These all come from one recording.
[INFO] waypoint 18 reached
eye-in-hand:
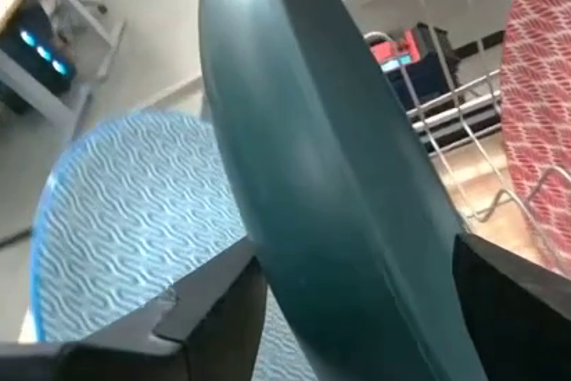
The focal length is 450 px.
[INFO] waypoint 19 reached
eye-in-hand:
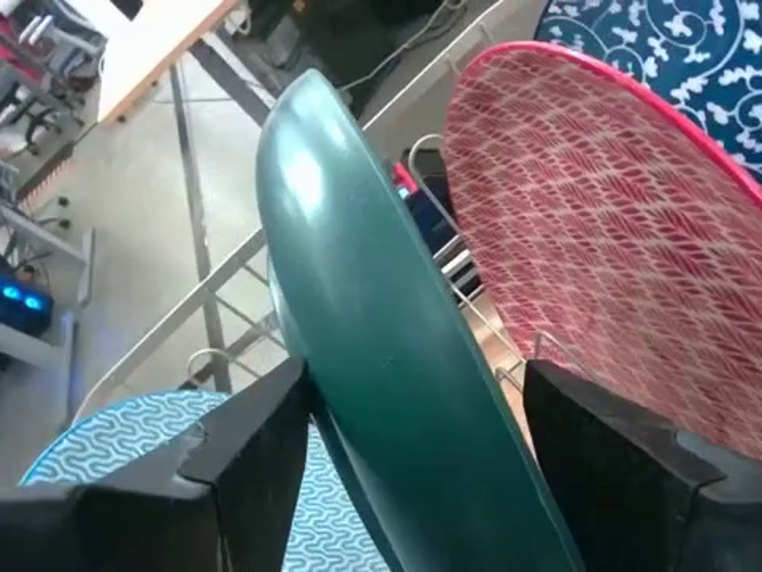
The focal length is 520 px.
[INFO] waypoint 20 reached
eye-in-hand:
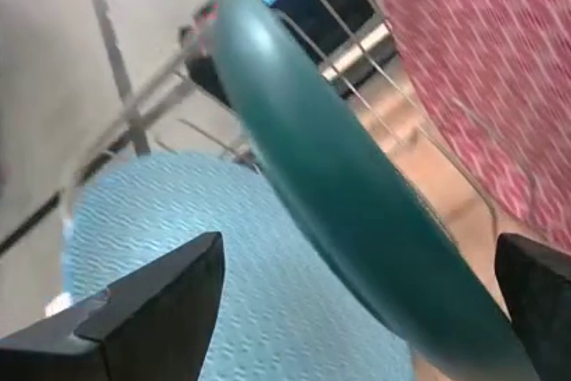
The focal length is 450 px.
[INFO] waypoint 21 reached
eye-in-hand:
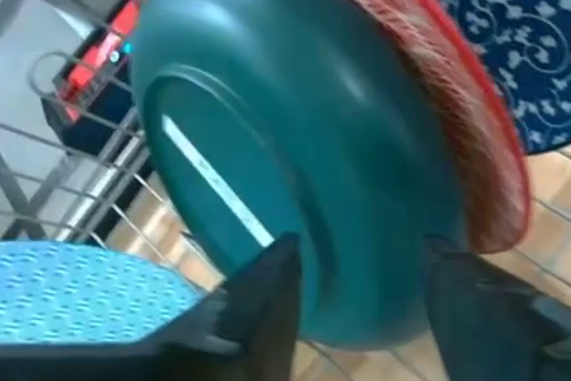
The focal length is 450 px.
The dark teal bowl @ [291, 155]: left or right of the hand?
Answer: Left.
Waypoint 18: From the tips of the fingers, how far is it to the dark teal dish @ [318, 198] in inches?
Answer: 1.3 inches.
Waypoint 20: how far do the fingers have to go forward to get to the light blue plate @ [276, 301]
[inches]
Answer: 5.0 inches.
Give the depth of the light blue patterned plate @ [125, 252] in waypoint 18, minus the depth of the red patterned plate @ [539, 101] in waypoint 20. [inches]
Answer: -2.0 inches.
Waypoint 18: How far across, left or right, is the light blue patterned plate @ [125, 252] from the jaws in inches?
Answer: 3.3 inches to the left.
